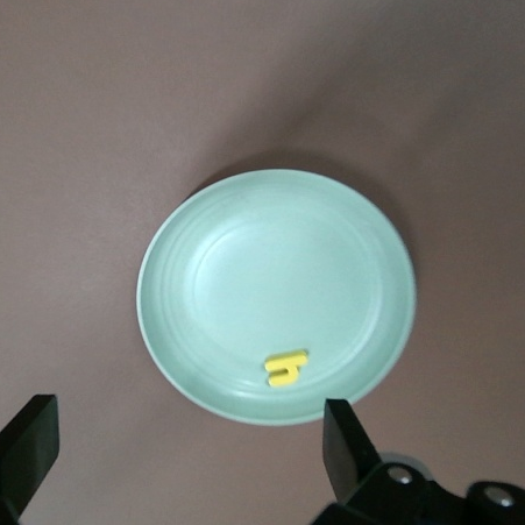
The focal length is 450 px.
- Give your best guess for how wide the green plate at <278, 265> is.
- Roughly 19.9 centimeters.
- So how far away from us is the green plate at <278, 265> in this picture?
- It's 34.1 centimeters away.
